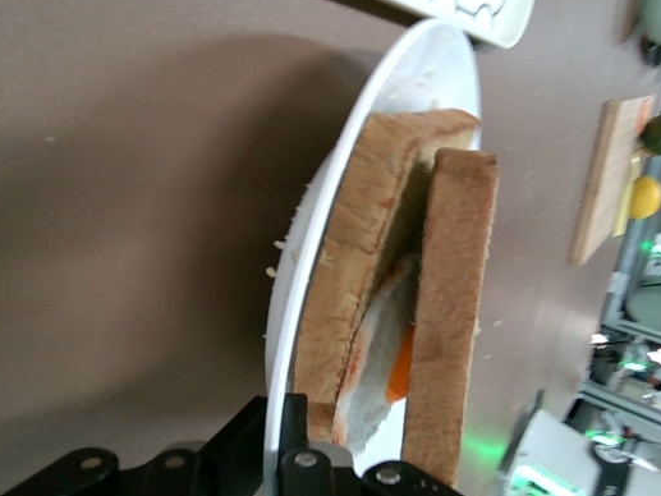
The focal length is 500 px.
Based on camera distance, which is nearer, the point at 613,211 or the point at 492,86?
the point at 492,86

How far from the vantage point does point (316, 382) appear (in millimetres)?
153

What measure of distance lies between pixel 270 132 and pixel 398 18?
9.6 centimetres

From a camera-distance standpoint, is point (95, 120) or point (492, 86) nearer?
point (95, 120)

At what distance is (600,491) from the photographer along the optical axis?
84.6cm

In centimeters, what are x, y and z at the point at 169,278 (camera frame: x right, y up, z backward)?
(-5.3, -1.0, -16.1)

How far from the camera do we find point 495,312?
51.0 cm

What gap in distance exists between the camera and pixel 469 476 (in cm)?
64.3

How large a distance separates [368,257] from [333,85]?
3.61 inches

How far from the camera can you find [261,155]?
0.18 meters

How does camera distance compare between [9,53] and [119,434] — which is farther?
[119,434]

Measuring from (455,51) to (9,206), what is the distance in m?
0.16

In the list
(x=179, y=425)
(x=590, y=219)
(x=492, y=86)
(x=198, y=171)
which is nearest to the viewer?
(x=198, y=171)

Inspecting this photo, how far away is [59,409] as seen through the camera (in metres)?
0.14

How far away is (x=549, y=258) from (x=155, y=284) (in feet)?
1.94

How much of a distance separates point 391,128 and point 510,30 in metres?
0.22

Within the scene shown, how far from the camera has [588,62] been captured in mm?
533

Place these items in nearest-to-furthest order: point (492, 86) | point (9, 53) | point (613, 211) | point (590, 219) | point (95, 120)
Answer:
point (9, 53), point (95, 120), point (492, 86), point (590, 219), point (613, 211)

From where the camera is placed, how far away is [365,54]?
21.4 cm

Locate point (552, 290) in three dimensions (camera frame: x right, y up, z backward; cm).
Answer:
(31.9, -6.1, -73.0)

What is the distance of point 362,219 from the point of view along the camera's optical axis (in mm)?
143

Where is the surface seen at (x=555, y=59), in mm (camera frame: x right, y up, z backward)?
(197, 165, -438)

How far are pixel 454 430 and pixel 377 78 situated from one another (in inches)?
4.15
